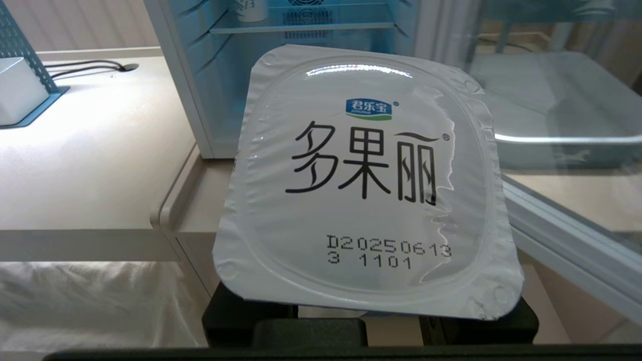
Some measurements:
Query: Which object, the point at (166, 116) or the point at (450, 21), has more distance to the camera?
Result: the point at (166, 116)
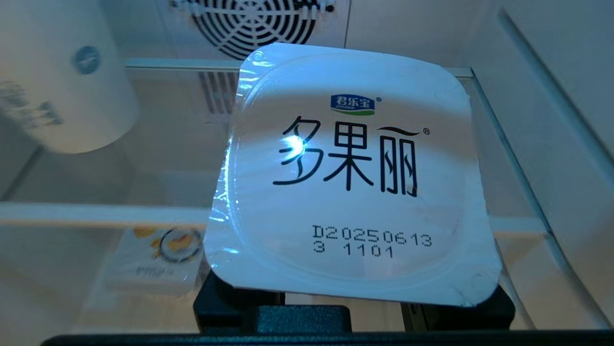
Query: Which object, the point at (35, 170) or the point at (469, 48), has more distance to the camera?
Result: the point at (469, 48)
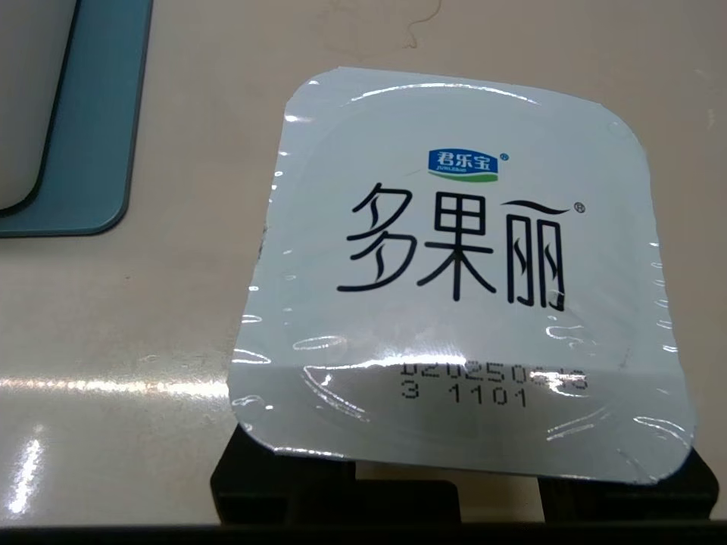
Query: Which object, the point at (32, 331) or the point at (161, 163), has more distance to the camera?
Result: the point at (161, 163)
